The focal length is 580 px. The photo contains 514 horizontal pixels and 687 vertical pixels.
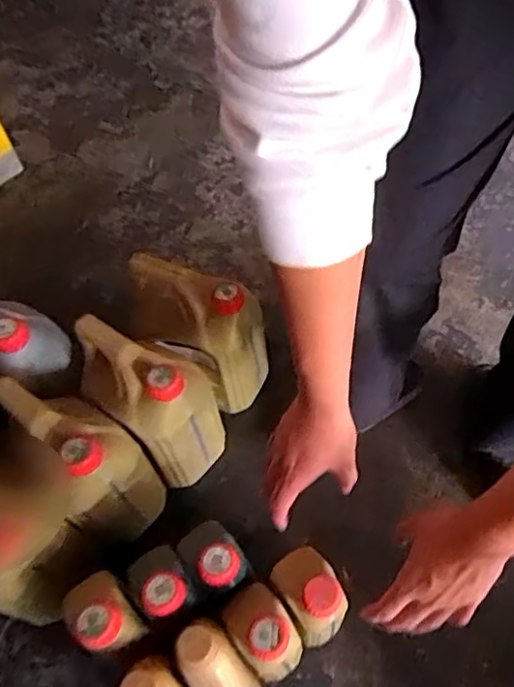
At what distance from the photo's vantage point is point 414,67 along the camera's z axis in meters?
0.367

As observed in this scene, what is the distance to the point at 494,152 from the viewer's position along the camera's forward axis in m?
0.526

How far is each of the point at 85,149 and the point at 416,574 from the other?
1.244 m

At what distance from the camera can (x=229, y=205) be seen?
1.265m

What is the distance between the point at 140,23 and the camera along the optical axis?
1.667 meters

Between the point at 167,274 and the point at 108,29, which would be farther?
the point at 108,29

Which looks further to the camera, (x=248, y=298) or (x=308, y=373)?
(x=248, y=298)

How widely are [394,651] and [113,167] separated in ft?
3.797

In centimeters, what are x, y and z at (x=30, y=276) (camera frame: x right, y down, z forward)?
(-41.9, -12.2, 119.4)

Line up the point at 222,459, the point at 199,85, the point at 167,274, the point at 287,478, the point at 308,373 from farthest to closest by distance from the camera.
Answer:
the point at 199,85, the point at 222,459, the point at 167,274, the point at 287,478, the point at 308,373

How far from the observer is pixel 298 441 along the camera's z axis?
55.5cm

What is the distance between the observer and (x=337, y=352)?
19.83 inches

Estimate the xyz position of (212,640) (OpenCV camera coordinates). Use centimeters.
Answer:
(-4.5, 32.0, 61.9)

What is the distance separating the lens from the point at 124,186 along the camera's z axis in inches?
53.29

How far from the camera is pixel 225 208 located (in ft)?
4.152

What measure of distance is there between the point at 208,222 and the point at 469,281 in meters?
0.561

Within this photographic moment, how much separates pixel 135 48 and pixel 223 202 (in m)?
0.613

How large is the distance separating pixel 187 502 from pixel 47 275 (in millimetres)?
542

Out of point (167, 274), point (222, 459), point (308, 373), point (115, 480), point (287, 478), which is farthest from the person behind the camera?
point (222, 459)

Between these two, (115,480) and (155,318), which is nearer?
(115,480)

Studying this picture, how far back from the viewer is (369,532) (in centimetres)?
93.5

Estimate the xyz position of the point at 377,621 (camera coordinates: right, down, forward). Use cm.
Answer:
(11.3, 26.2, 51.7)

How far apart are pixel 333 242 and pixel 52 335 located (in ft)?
1.856
